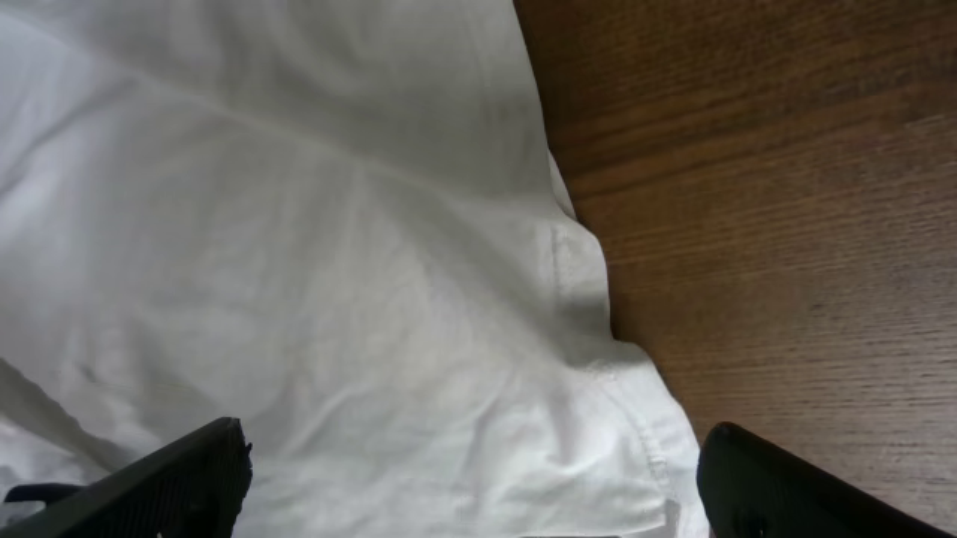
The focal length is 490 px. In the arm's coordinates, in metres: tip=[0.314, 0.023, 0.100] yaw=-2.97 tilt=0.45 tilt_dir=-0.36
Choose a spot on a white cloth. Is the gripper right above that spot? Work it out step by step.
White cloth: at (301, 262)
Going straight down, the gripper lands at: (580, 305)
Error right in the picture ≈ -0.141 m
Error up in the picture ≈ 0.006 m
Picture right, in the arm's axes = (cos(yaw), sin(yaw)) = (cos(-2.97), sin(-2.97)) = (-0.985, -0.171)
Picture up, in the arm's axes = (-sin(yaw), cos(yaw)) = (0.171, -0.985)
Move = error right × picture right + error up × picture up = -0.141 × (-0.985, -0.171) + 0.006 × (0.171, -0.985) = (0.140, 0.018) m
New position = tip + move = (0.314, 0.023) + (0.140, 0.018) = (0.454, 0.041) m
Length of the move = √(0.140² + 0.018²) = 0.141 m
Lined up (within 0.02 m)? 0.141 ≥ 0.02, so no
